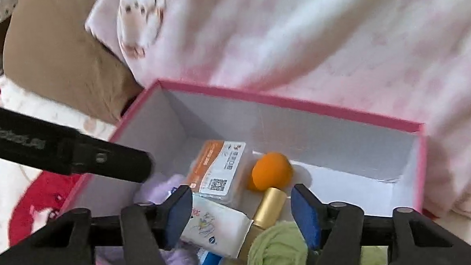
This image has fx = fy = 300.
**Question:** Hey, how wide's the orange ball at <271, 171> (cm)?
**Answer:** 4.3cm

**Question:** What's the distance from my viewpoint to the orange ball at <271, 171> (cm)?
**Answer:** 31.2cm

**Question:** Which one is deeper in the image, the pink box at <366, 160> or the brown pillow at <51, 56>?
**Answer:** The brown pillow

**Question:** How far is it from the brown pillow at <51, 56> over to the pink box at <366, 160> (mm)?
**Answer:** 550mm

